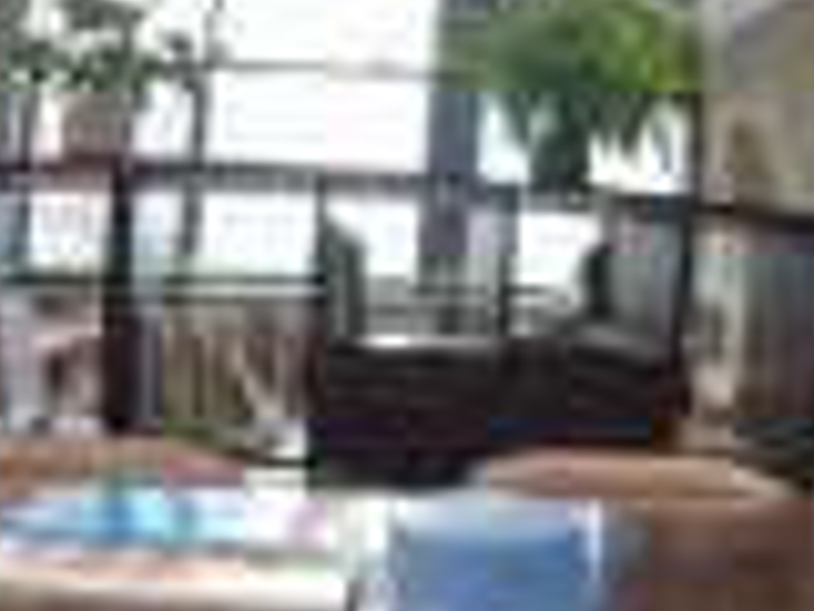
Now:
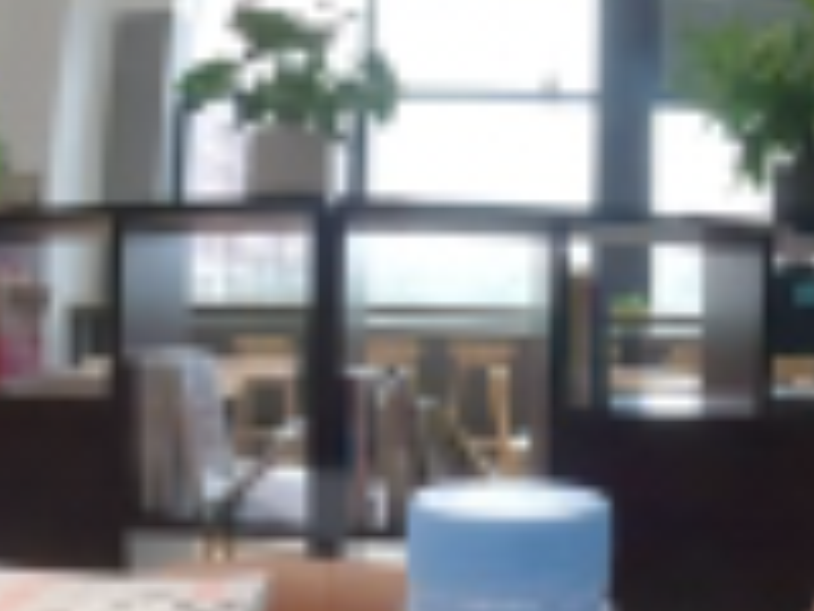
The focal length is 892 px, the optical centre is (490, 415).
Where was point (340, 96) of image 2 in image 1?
[149, 69]
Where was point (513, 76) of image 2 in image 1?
[350, 50]
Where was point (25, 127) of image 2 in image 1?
out of view
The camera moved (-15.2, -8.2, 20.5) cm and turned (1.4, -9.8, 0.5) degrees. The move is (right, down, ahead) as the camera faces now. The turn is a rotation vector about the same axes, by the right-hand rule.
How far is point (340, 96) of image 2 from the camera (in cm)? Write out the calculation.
In image 1: (149, 69)
Lens distortion: too large to triangulate
Depth ~ 164.1 cm
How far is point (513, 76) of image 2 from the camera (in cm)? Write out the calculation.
In image 1: (350, 50)
Lens distortion: too large to triangulate
Depth ~ 575.8 cm
